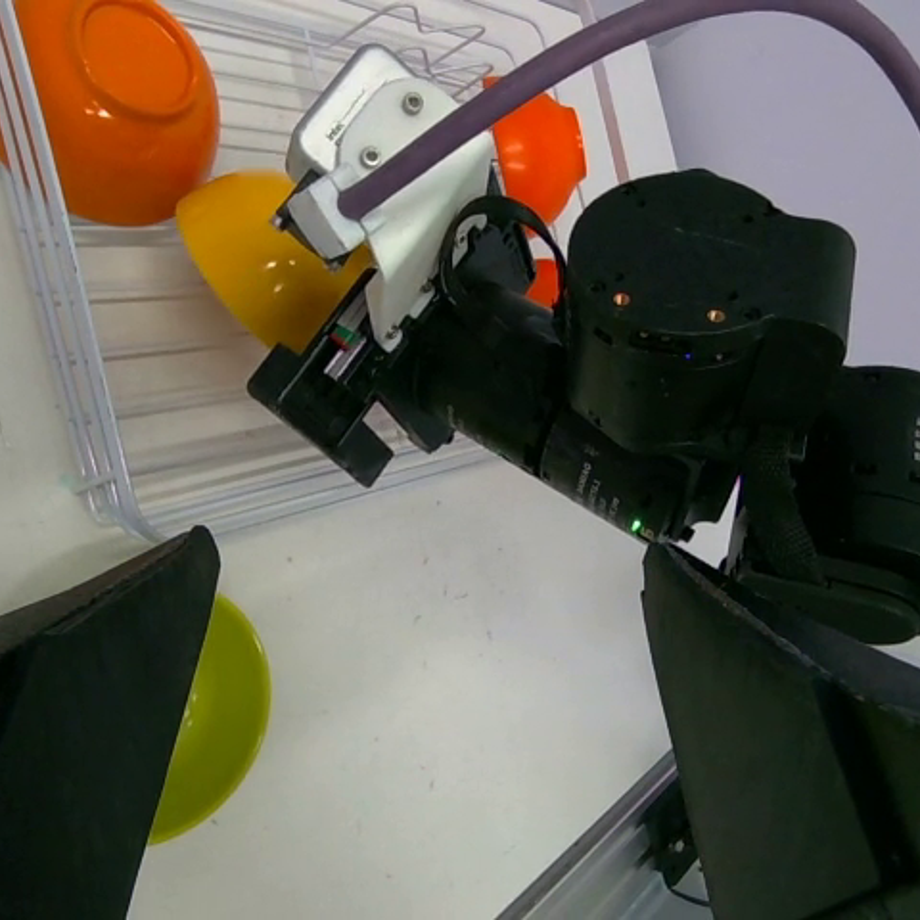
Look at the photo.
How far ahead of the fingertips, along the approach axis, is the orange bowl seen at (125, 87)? 25.1 cm
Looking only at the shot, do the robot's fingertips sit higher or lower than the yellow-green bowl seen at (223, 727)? higher
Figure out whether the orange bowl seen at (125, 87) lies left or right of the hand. left
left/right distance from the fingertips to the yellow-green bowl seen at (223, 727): 10.8 cm to the left
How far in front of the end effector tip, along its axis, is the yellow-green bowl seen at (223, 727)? 4.9 cm
